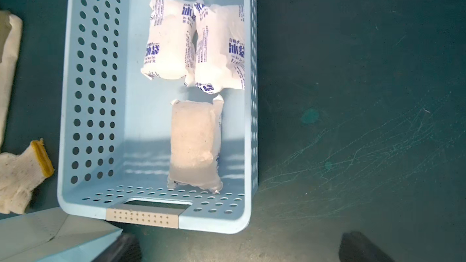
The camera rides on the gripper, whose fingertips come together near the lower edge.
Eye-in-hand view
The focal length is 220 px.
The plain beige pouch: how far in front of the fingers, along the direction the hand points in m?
Roughly 0.154 m.
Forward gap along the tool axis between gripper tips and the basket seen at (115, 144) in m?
I'd say 0.193 m.
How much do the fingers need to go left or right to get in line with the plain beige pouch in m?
0.046 m to the left, more or less.
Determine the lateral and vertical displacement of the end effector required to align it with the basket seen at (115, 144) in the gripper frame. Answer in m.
It's 0.167 m to the left and 0.068 m down.
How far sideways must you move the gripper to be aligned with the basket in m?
Close to 0.167 m to the left.
